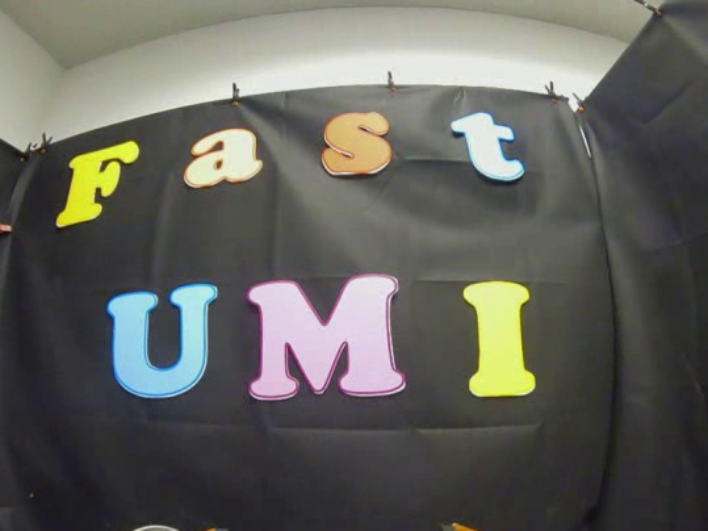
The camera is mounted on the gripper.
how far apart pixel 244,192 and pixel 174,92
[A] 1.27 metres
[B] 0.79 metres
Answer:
[B] 0.79 metres
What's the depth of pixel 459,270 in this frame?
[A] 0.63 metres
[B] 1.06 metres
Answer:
[B] 1.06 metres
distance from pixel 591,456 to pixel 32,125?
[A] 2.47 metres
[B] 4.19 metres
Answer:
[A] 2.47 metres
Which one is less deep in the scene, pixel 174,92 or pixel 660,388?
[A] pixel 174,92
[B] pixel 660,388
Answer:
[B] pixel 660,388
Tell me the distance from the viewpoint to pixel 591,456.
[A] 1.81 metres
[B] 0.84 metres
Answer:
[B] 0.84 metres
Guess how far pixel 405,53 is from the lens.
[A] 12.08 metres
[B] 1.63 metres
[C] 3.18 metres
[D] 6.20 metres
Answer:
[B] 1.63 metres
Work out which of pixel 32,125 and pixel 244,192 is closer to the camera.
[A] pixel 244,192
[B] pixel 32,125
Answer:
[A] pixel 244,192
